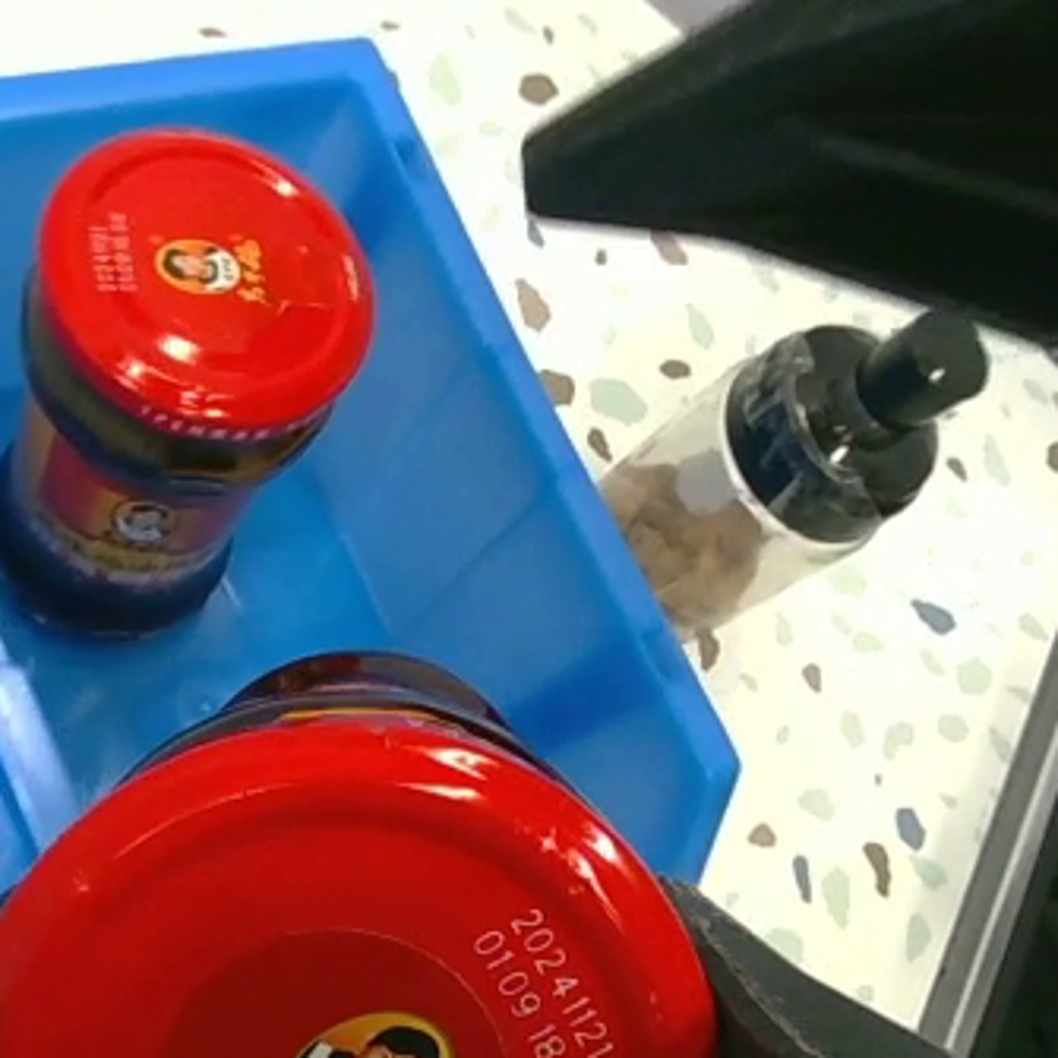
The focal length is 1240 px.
(1) Estimate the true distance between the blue bin located at <443, 532> and the red-capped jar located at <203, 301>. A rough figure will do.
Solution: 0.12 m
(2) Identify whichever of the red-capped jar located at <203, 301> and the blue bin located at <443, 532> lies farther from the camera.
Solution: The blue bin
(3) What gripper opening do I need for the red-capped jar located at <203, 301>? A rough figure will do.
Solution: 0.06 m
